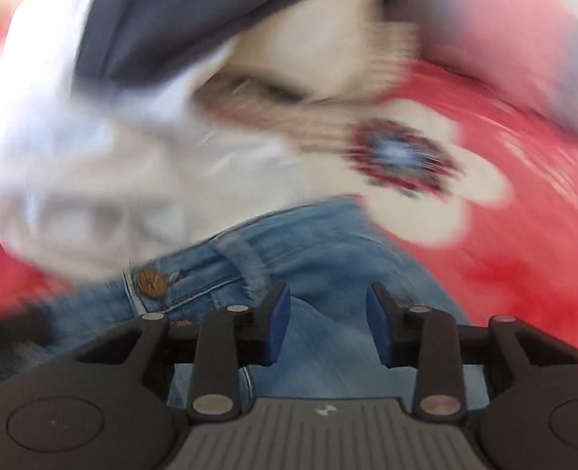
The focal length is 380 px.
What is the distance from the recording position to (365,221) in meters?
0.286

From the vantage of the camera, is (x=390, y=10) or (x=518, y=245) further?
(x=390, y=10)

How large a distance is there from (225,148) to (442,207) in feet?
0.679

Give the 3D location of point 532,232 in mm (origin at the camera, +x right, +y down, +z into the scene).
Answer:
(247, 2, 338)

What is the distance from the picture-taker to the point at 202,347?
0.259 ft

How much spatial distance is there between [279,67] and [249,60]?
1.25 inches

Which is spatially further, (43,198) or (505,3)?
(505,3)

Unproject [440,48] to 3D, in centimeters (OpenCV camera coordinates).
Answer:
(24.7, -30.7, 55.0)

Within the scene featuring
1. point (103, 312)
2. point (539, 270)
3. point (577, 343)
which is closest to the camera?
point (103, 312)

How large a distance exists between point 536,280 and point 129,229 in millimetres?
336

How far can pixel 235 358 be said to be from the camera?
0.075 meters

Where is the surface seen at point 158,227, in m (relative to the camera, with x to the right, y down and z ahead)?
(-0.088, -0.004, 0.250)

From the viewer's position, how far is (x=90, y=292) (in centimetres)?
21.5

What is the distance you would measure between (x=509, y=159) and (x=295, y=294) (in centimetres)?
35.0

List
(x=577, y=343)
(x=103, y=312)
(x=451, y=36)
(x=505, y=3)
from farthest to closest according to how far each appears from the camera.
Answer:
(x=451, y=36) → (x=505, y=3) → (x=577, y=343) → (x=103, y=312)

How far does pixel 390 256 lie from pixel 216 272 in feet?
0.397

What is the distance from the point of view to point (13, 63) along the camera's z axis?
0.938ft

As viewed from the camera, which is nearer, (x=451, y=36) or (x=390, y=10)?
(x=390, y=10)

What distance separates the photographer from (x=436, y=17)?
0.501 metres

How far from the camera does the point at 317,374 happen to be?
8.18 inches

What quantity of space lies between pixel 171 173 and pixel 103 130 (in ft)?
0.210

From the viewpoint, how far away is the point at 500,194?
0.371 metres

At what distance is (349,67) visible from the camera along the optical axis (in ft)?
1.194
